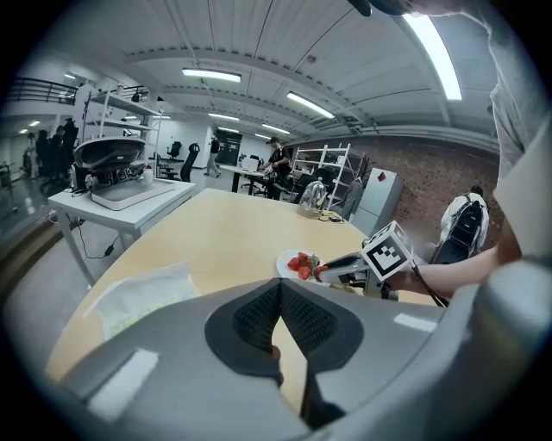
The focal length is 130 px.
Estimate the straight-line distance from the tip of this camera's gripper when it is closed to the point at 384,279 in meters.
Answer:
0.19

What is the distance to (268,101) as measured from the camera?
3.08 m

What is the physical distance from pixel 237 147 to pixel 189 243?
19.154ft

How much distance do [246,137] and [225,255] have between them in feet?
18.99

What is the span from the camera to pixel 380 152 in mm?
2423

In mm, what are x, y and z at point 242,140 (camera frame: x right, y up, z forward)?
(-1463, 3165, 4891)

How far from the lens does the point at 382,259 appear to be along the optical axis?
17.5 cm

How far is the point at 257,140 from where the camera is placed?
4916mm

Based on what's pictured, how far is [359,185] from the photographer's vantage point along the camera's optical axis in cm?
246.2

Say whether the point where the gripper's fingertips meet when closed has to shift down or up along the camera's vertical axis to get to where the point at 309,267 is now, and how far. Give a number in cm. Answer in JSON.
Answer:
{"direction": "down", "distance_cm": 7.6}

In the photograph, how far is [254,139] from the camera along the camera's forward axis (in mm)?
4892

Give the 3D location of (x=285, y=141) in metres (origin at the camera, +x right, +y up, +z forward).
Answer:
(0.319, 3.324, 5.303)

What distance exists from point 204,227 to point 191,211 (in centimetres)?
13.9

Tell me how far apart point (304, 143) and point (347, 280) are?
5873mm

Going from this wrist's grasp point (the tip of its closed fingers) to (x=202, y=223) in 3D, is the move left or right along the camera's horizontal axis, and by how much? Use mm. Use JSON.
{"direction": "left", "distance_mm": 268}

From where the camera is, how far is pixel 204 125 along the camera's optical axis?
437.6 centimetres

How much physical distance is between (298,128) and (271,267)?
5.77 meters

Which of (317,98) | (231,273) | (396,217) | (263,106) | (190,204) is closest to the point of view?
(231,273)

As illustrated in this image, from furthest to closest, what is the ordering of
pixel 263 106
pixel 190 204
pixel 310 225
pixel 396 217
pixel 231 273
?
pixel 263 106
pixel 396 217
pixel 310 225
pixel 190 204
pixel 231 273

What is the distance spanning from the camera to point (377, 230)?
2206 millimetres

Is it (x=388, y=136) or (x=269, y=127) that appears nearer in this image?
(x=388, y=136)

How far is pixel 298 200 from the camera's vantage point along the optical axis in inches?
58.49

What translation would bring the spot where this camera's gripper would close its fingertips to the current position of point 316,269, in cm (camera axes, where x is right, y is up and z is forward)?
(9.0, -8.3, 20.4)

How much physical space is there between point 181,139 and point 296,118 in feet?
15.49

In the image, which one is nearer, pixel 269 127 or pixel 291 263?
pixel 291 263

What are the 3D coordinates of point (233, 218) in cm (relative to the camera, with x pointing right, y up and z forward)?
(-18.0, -0.8, 51.0)

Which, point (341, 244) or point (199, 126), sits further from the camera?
point (199, 126)
